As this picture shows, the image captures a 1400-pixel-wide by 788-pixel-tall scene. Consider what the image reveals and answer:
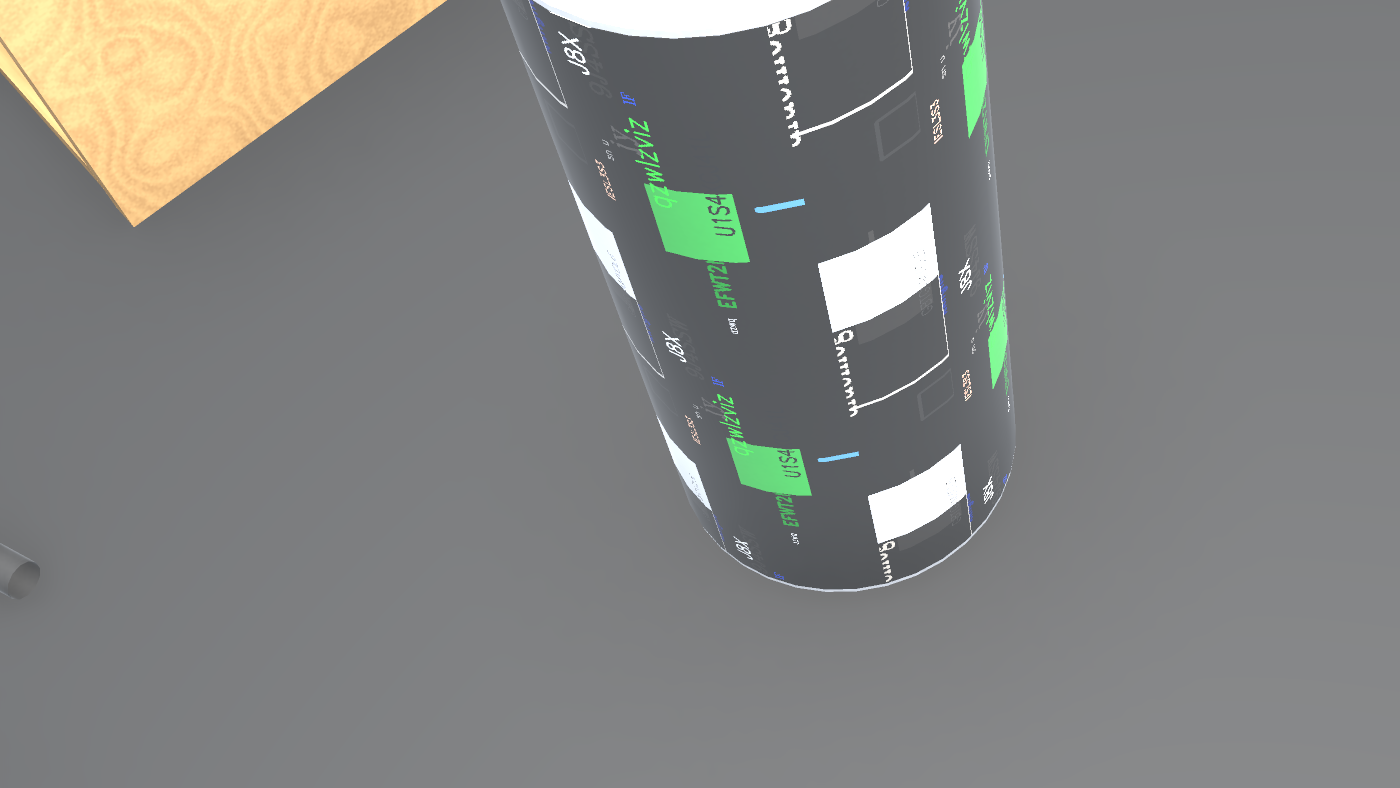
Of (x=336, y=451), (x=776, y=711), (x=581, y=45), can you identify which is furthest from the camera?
(x=336, y=451)

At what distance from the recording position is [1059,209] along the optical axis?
33.4 centimetres

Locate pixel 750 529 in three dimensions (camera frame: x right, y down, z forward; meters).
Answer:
(0.007, 0.020, 0.289)

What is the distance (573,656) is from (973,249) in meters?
0.099

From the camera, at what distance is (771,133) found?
20.7cm

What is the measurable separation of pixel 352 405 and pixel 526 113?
66 millimetres

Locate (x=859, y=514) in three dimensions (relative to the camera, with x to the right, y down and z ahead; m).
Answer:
(0.022, 0.017, 0.279)

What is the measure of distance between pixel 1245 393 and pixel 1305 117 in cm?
5.6

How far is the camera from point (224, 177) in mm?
370

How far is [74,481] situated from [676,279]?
0.496 ft

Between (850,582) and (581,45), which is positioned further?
(850,582)

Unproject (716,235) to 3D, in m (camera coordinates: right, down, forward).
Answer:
(0.002, -0.018, 0.223)

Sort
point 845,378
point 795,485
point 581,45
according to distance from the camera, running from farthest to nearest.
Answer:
point 795,485 → point 845,378 → point 581,45

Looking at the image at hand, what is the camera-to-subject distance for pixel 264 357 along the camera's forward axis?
34.7 cm

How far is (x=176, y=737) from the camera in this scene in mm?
311

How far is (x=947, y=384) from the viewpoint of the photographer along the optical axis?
0.262m

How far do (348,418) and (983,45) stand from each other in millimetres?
149

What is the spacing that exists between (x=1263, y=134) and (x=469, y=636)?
15.6 cm

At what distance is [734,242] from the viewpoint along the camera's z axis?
8.80 inches

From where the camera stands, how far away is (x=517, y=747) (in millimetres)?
300

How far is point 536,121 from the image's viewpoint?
36.4 centimetres

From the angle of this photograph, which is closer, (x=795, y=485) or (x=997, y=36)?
(x=795, y=485)

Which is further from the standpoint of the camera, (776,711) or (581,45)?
(776,711)
